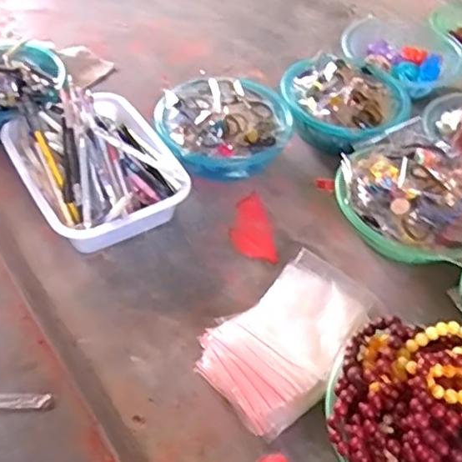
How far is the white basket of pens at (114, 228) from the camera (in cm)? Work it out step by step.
Edges: (16, 119), (93, 253)
Physical span ~ 23.6 cm
Apparent span = sqrt((93 - 16)**2 + (253 - 119)**2) = 155 px
Focal length ~ 610 px
Distance = focal length * physical span / apparent span = 610 * 23.6 / 155 = 92.9 cm
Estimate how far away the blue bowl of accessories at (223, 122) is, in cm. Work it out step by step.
Edges: (154, 126), (294, 126)
Physical span ~ 23.4 cm
Apparent span = 294 - 154 = 140 px
Distance = focal length * physical span / apparent span = 610 * 23.4 / 140 = 102.0 cm
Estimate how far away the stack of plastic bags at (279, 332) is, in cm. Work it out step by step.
Edges: (226, 399), (358, 283)
Physical span ~ 22.5 cm
Apparent span = sqrt((358 - 226)**2 + (399 - 283)**2) = 176 px
Distance = focal length * physical span / apparent span = 610 * 22.5 / 176 = 78.0 cm
